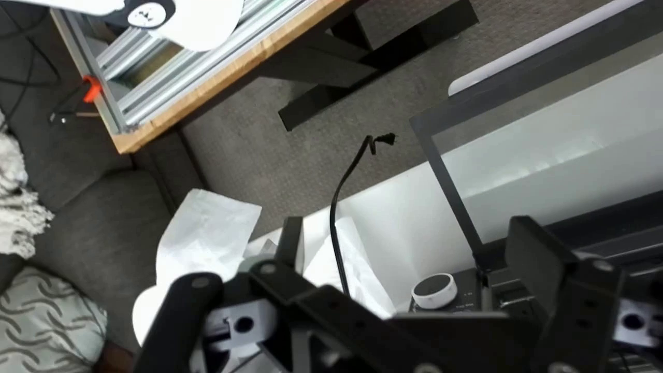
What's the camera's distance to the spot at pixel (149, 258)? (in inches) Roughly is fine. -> 46 in
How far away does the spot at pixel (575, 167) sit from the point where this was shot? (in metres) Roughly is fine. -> 0.37 m
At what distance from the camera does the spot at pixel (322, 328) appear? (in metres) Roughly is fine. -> 0.09 m
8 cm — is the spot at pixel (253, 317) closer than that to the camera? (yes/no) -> no
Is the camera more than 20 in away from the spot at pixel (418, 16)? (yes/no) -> yes
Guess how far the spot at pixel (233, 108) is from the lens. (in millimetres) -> 1389 mm
